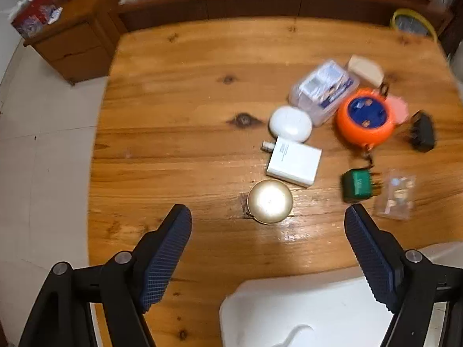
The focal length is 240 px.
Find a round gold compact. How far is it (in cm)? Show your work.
Pixel: (270, 199)
Opposite edges: (247, 202), (293, 202)
Size in the image = 293 − 247 = 46 px
Physical size ≈ 5.1 cm
Distance from the camera = focal length × physical size / size in the image = 240 × 5.1 / 46 = 26.6 cm
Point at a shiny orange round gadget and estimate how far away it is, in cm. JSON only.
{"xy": [366, 123], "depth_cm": 27.0}
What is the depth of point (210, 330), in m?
0.223
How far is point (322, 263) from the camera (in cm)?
25.7
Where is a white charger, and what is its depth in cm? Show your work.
Pixel: (294, 162)
Opposite edges: (283, 179), (294, 142)
Size in the image = √((294 − 283)² + (179 − 142)²) = 39 px
Physical size ≈ 4.6 cm
Distance from the camera = focal length × physical size / size in the image = 240 × 4.6 / 39 = 28.3 cm
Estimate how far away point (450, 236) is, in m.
0.267
